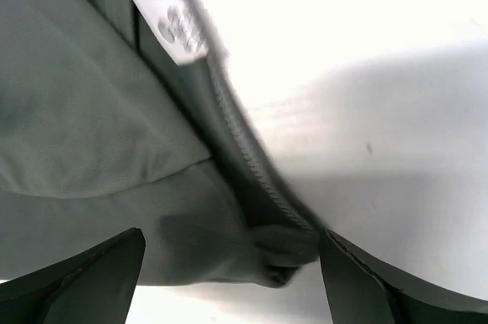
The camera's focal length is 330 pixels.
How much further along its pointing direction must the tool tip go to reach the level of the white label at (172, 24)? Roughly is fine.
Around 6 cm
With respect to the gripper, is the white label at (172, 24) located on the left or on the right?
Left
